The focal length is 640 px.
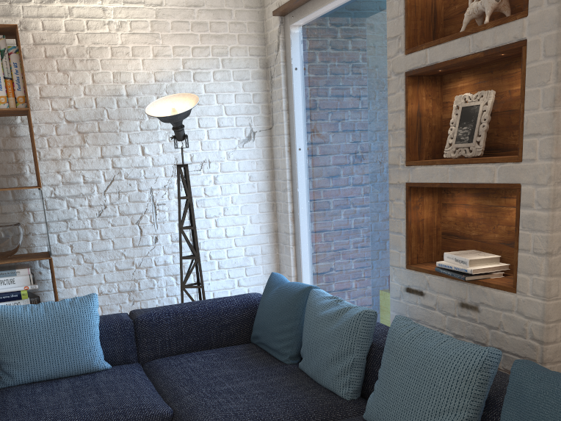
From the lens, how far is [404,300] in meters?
2.88

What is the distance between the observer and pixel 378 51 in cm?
349

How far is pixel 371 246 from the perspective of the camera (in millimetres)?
3666

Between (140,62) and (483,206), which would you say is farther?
(140,62)

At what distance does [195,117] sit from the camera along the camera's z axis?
14.6 ft

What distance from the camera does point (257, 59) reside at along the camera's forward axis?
461 cm

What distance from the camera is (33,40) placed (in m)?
4.06

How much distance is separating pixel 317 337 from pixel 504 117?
1.14 m

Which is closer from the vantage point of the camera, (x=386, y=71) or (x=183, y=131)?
(x=386, y=71)

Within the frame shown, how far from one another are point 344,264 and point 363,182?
562mm

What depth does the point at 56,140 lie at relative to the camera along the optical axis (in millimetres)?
4123

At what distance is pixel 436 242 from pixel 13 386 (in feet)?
6.88

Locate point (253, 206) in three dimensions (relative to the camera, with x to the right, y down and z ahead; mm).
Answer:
(-191, -26, 4641)

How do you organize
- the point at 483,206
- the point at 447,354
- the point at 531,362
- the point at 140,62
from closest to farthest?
the point at 531,362, the point at 447,354, the point at 483,206, the point at 140,62

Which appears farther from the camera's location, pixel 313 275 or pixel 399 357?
pixel 313 275

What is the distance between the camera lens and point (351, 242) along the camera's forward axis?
3.88 metres

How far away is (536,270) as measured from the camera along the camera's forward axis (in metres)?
2.13

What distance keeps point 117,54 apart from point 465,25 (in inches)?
96.0

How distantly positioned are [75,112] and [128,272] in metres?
1.06

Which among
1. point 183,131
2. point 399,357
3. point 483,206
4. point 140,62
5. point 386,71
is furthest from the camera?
point 140,62

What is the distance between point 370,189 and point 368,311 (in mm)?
1182

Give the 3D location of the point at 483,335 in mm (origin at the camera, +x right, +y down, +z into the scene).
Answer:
(765, 465, 2382)

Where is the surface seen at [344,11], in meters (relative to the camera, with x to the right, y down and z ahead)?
(0.35, -1.07, 3.80)
